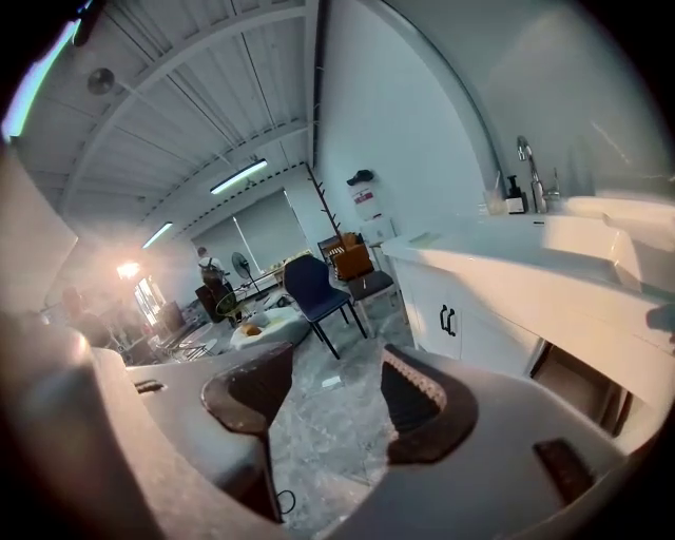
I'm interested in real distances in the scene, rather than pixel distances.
distance the spot at (342, 288) and the spot at (436, 225)
=> Measured in 3D, the distance from the spot at (342, 288) to the spot at (436, 225) is 2.11 meters.
Taking depth into account, what's the distance between the spot at (235, 212) and the spot at (325, 248)?
=> The 3D distance between the spot at (235, 212) and the spot at (325, 248) comes to 2.97 meters.
How far is the spot at (325, 248) from where the picture was taken?
=> Measured from the camera, the spot at (325, 248) is 4.13 meters away.
Which one is more distant from the lens: the spot at (235, 212) or the spot at (342, 288)?
=> Comparing how far the spot at (235, 212) and the spot at (342, 288) are from the camera, the farther is the spot at (235, 212).
What's the range from the camera to the spot at (225, 328)?
=> From the viewpoint of this photo, the spot at (225, 328) is 3.08 meters away.
